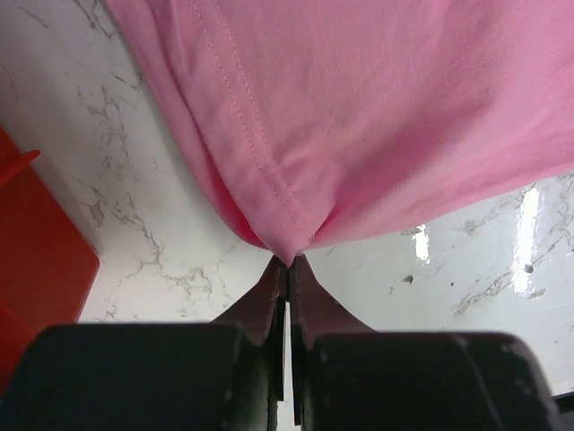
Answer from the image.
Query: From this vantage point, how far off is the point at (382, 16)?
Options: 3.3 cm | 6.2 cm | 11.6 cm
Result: 11.6 cm
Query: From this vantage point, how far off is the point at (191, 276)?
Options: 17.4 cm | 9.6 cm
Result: 17.4 cm
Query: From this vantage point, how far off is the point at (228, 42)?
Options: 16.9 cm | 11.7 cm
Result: 11.7 cm
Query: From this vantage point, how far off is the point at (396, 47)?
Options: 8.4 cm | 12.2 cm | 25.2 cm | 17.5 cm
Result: 12.2 cm
